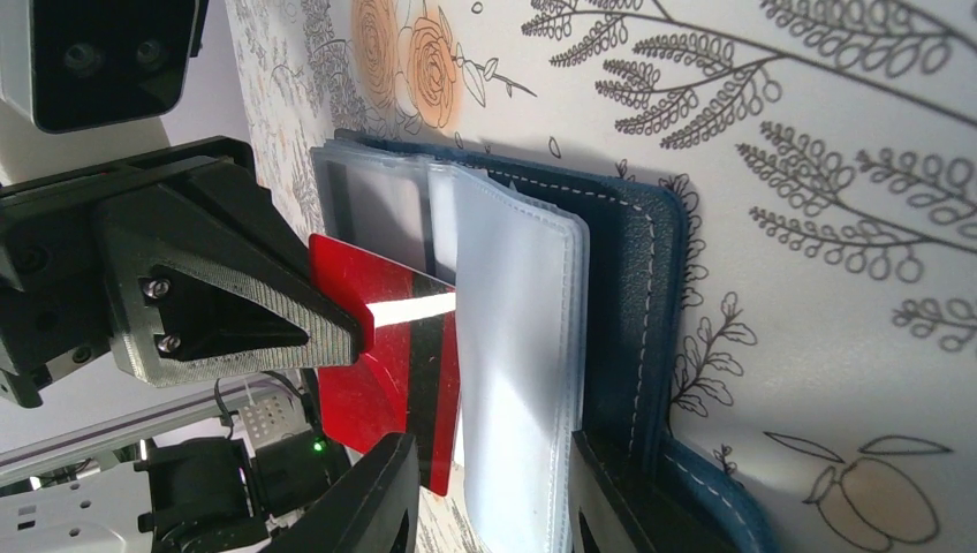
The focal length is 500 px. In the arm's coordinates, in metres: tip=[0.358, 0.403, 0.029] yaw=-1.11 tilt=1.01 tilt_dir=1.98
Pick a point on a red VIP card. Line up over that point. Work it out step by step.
Red VIP card: pixel (392, 394)
Where the gripper would land: (542, 438)
Error right in the image: about -0.065 m
Error up in the image: about -0.025 m (measured parallel to the ground, though from here the point appears above the landing spot)
Image right, in the arm's axes = (cos(yaw), sin(yaw)) = (cos(-1.11), sin(-1.11)) = (0.445, -0.896)
Image up, in the arm's axes = (-sin(yaw), cos(yaw)) = (0.896, 0.445)
Move = error right * image right + error up * image up = -0.065 * (0.445, -0.896) + (-0.025) * (0.896, 0.445) = (-0.051, 0.047) m
Target = tip + move = (0.358, 0.403) + (-0.051, 0.047) = (0.307, 0.450) m
Distance to move = sqrt((-0.051)^2 + 0.047^2) = 0.069 m
Lined up before moving (within 0.02 m)? 0.069 >= 0.02, so no
